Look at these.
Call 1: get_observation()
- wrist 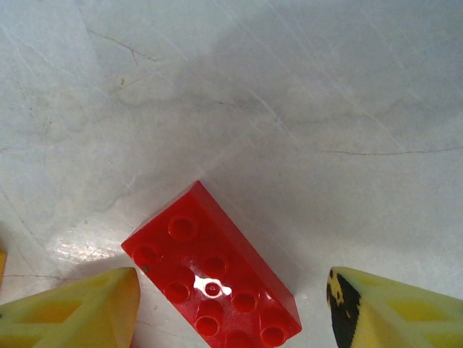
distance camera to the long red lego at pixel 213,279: 9 cm
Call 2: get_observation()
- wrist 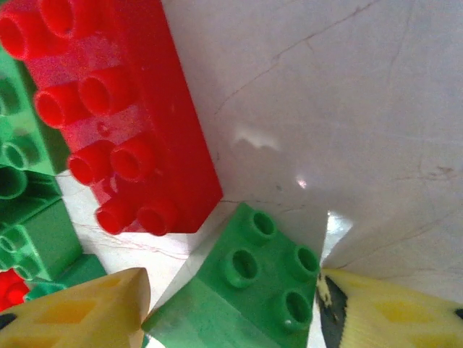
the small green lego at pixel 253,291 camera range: 7 cm
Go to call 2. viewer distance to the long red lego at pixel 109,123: 7 cm
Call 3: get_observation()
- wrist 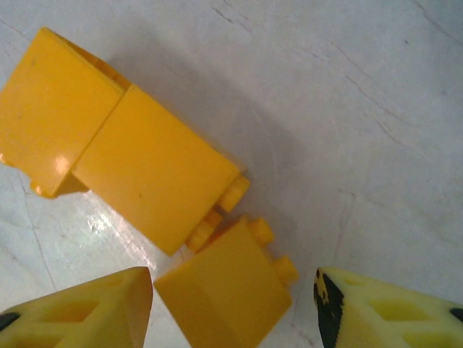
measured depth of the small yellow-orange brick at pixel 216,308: 8 cm
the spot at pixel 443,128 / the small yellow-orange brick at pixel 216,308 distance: 9 cm
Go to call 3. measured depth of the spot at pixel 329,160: 10 cm
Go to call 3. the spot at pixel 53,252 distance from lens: 12 cm
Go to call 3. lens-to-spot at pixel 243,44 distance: 10 cm
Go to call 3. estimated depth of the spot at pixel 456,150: 10 cm
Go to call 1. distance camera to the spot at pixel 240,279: 9 cm
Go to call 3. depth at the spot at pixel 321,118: 10 cm
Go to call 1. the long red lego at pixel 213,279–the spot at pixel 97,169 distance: 6 cm
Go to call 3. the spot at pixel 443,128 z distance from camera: 10 cm
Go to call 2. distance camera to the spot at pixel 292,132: 7 cm
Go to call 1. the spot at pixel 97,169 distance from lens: 11 cm
